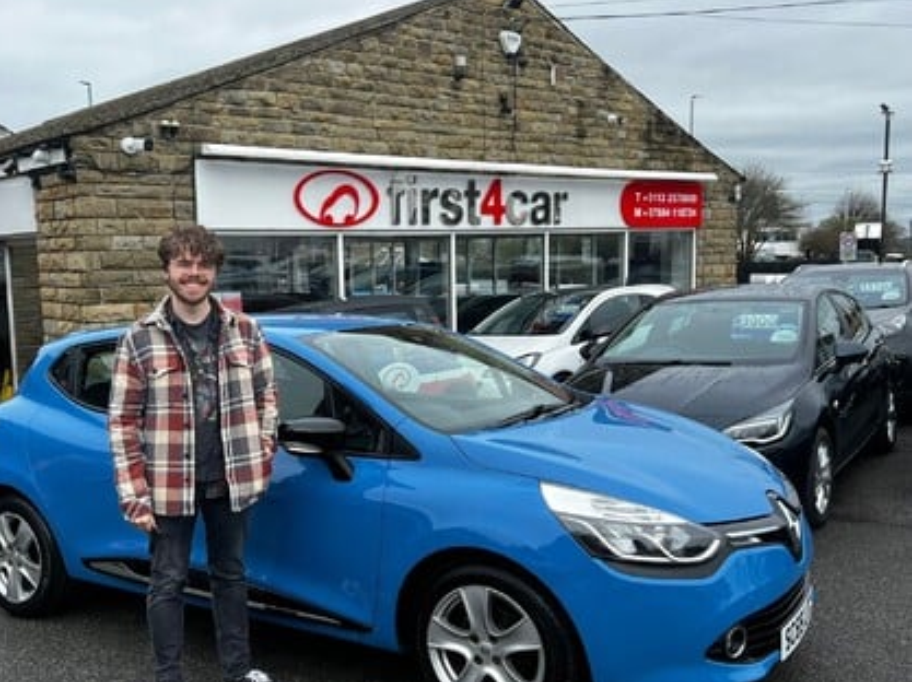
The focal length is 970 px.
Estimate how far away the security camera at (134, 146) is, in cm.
849.2
